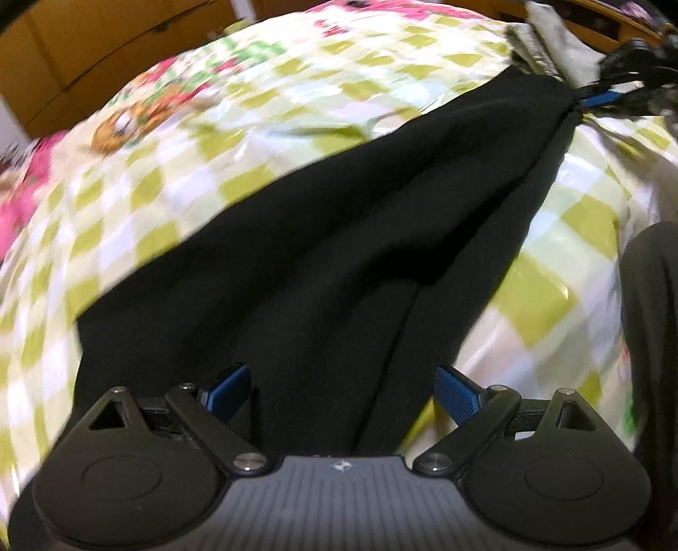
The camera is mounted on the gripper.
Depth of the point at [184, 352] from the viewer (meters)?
0.157 m
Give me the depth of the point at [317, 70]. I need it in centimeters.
44.4 cm
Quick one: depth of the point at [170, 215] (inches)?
11.3 in
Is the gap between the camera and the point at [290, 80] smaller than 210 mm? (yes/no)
No
